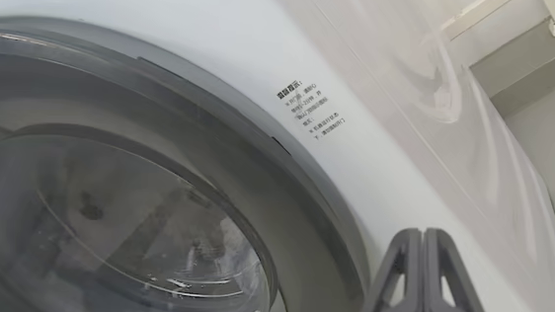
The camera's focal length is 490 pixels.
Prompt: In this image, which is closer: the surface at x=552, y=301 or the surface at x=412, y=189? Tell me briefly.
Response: The surface at x=412, y=189 is in front.

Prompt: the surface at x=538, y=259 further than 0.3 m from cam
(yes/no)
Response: Yes.

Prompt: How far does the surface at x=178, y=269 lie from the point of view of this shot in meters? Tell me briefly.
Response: Approximately 0.598 m.

